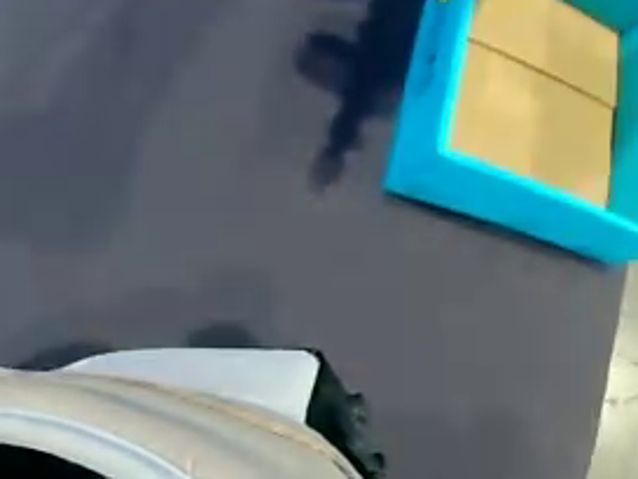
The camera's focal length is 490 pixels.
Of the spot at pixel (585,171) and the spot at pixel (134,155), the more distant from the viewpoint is the spot at pixel (585,171).
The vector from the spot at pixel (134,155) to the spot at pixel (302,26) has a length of 22.0 centimeters.
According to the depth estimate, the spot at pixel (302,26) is 50.6 centimeters from the camera.
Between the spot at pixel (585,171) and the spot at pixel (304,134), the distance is 34.0 centimeters.
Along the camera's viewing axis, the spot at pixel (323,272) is 47.4 centimeters out.
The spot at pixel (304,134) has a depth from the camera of 49.0 centimeters.
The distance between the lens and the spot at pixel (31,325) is 42.1 centimeters.
